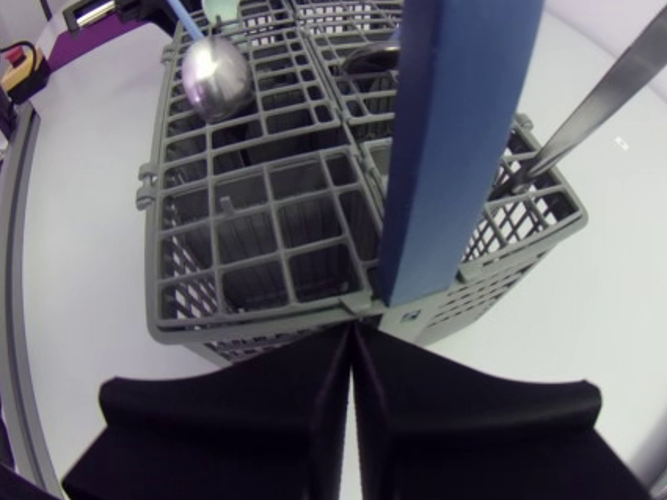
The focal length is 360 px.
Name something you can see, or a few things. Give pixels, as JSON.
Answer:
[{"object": "metal spoon", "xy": [215, 72]}, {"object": "leaning flat blade", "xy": [637, 69]}]

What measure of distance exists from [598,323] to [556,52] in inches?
16.69

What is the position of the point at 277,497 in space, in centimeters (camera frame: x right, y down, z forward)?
(-0.7, 2.8, 3.2)

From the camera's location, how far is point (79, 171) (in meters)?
0.285

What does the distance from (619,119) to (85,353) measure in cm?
59.5

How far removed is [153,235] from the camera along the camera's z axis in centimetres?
10.7

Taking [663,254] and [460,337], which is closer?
[460,337]

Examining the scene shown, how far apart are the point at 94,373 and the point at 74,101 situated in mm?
372

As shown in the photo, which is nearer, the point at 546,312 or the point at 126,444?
the point at 126,444

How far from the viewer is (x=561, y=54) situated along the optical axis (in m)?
0.394

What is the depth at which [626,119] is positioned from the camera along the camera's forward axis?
0.322m

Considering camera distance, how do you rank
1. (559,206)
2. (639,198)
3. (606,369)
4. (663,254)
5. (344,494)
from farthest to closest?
(639,198) > (663,254) > (606,369) > (344,494) > (559,206)

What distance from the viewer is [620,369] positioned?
0.183 meters

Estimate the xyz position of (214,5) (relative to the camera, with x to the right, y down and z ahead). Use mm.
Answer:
(-76, -148, 172)

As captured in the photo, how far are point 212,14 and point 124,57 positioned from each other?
34.9 centimetres

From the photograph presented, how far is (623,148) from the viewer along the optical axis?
0.966 ft

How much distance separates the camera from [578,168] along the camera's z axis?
0.275 m

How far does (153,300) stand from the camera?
96 millimetres
